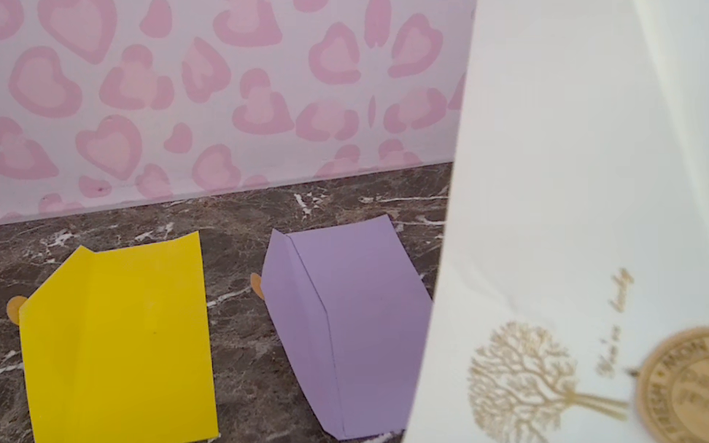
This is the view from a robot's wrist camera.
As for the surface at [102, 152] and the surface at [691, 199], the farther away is the surface at [102, 152].
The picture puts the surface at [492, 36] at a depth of 12.4 centimeters.
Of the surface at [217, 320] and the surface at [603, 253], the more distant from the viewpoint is the surface at [217, 320].
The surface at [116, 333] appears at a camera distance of 39.4 centimeters.
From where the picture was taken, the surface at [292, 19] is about 51.2 centimeters away.
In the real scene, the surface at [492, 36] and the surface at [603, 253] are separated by 5.2 centimeters, point to point.
